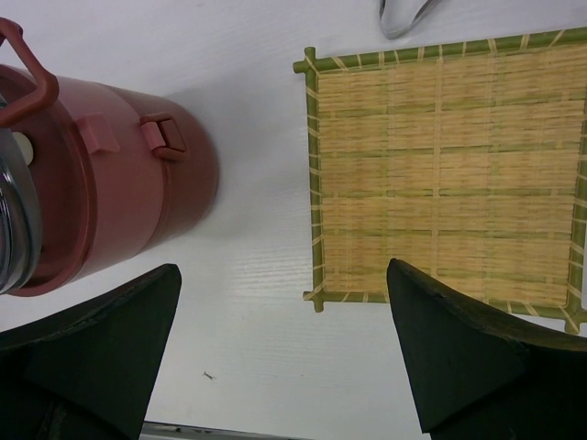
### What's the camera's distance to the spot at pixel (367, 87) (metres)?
0.292 metres

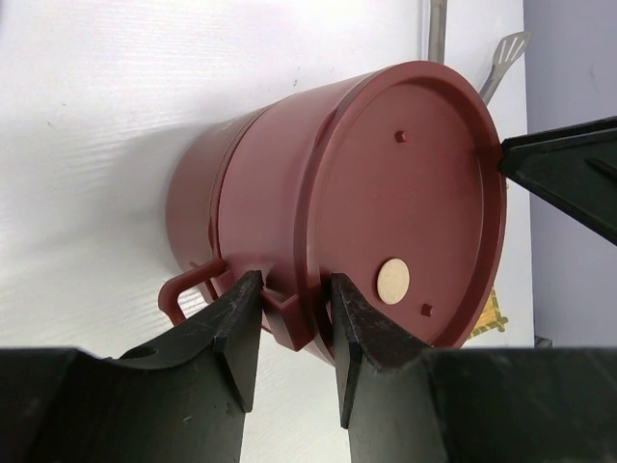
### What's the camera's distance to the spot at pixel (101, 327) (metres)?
0.238 metres

